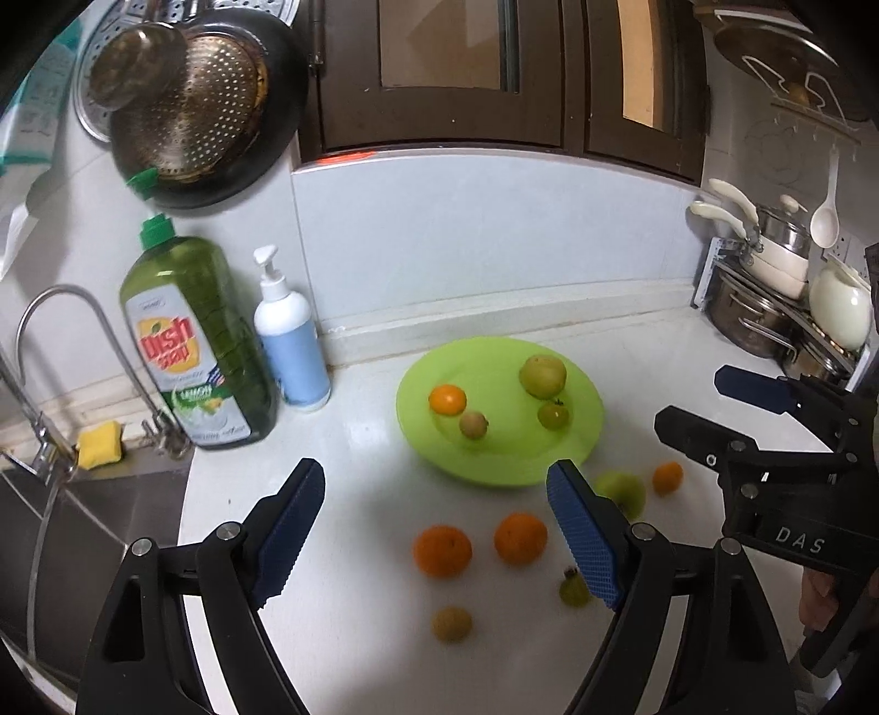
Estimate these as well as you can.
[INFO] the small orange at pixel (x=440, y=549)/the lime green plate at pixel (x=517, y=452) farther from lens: the lime green plate
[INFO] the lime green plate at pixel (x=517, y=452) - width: 216 millimetres
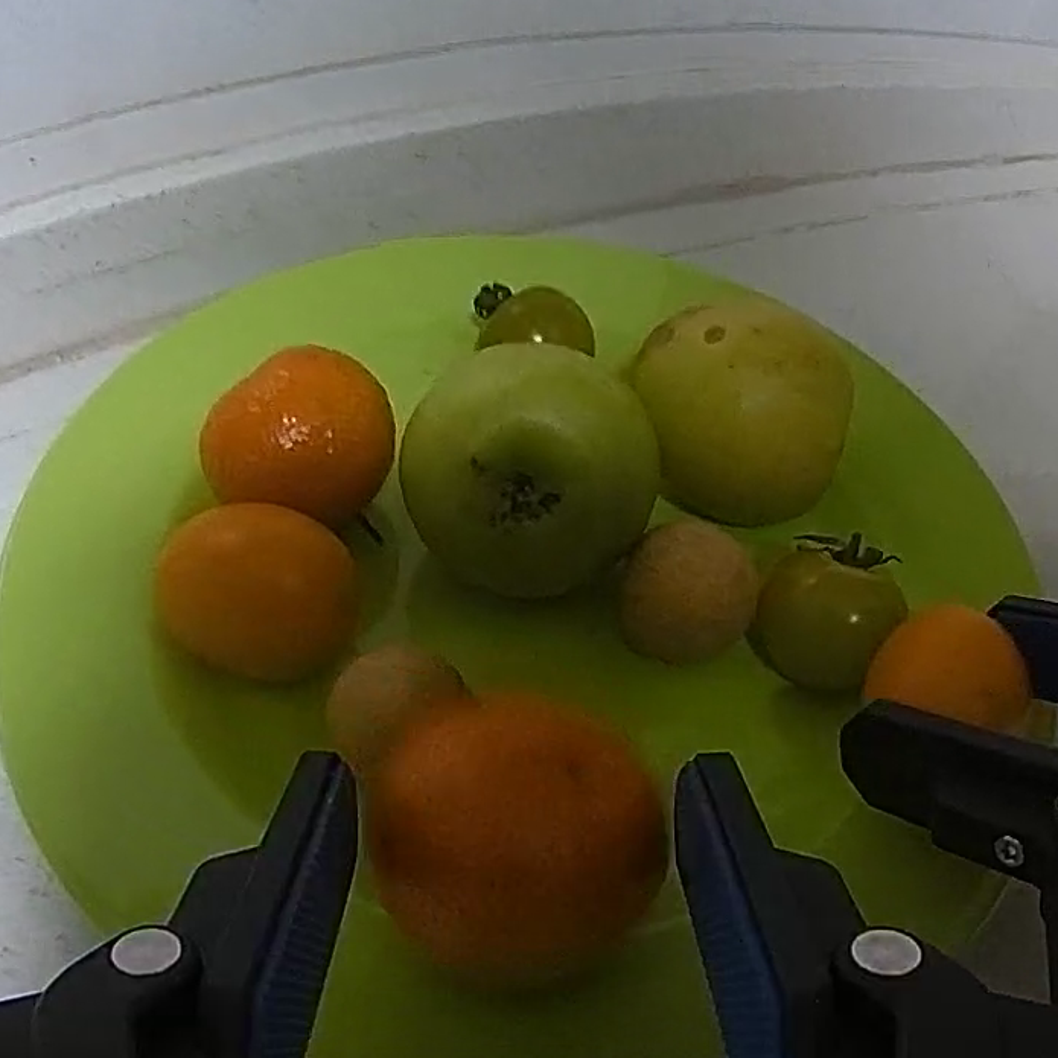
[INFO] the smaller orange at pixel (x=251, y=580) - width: 37 millimetres
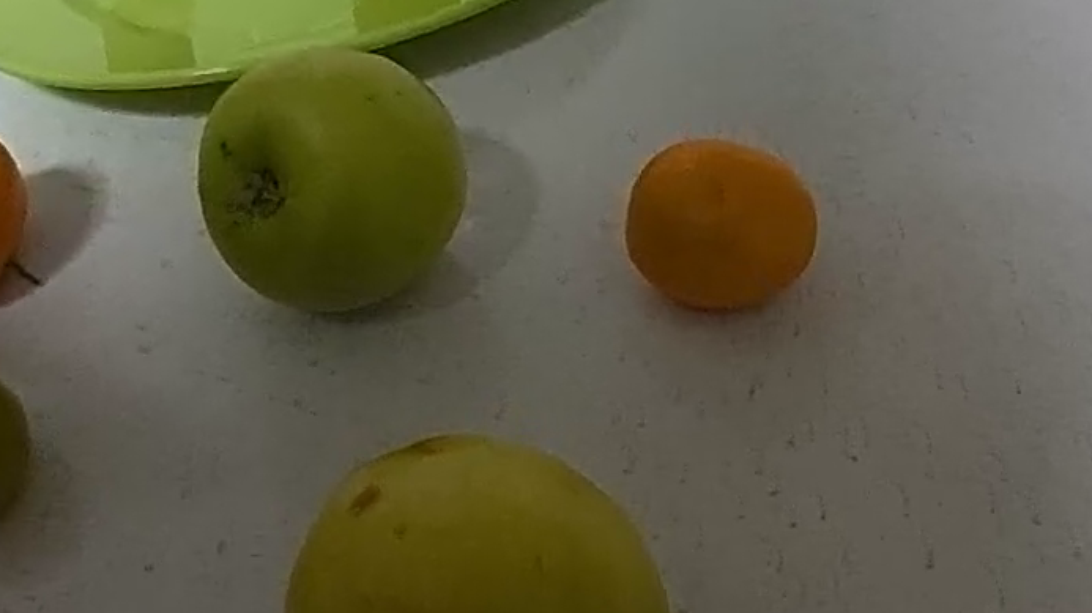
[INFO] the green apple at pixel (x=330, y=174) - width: 48 millimetres
